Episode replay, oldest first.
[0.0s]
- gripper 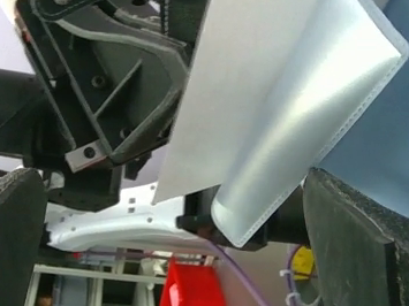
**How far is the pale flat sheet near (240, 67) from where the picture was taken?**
Somewhere near 5.3 inches.

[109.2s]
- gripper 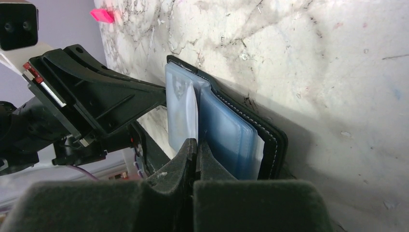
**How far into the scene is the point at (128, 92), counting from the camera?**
I'd estimate 8.4 inches.

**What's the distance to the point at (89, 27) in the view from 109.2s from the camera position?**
Roughly 24.0 inches from the viewpoint.

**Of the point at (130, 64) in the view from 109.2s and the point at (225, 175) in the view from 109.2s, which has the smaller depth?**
That's the point at (225, 175) in the view from 109.2s.

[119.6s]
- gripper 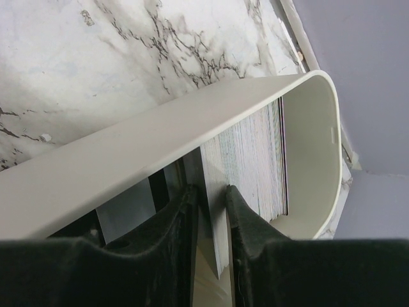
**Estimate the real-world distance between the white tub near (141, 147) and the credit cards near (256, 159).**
I get 3.3 inches.

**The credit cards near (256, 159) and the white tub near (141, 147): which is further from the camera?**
the credit cards

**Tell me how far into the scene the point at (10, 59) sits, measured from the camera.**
That's 4.9 inches.

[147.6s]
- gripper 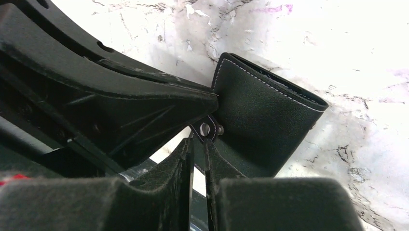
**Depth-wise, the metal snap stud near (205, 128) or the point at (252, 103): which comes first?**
The point at (252, 103) is the nearer one.

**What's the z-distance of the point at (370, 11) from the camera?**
4.1 inches.

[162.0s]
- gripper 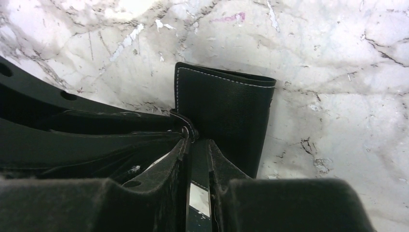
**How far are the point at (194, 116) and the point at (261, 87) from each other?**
The distance is about 2.3 inches.

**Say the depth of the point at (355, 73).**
4.7 inches or so.

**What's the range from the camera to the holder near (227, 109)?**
About 5.8 inches.

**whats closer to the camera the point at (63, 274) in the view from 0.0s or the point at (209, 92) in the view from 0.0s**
Should be the point at (209, 92) in the view from 0.0s.

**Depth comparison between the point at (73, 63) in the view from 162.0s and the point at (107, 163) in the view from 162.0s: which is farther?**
It would be the point at (73, 63) in the view from 162.0s.

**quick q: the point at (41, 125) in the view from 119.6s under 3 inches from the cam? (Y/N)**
N

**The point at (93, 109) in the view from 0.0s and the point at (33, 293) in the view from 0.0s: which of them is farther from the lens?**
The point at (33, 293) in the view from 0.0s sits farther back.

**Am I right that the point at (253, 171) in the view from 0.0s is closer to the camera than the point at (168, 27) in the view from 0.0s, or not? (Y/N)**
Y

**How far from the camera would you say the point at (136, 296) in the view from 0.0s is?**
I'd say 112.2 inches.

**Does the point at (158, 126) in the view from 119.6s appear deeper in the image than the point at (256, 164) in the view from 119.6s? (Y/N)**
N

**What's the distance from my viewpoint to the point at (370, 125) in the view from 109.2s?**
About 2.9 inches from the camera.

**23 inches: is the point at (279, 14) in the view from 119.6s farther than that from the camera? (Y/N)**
N

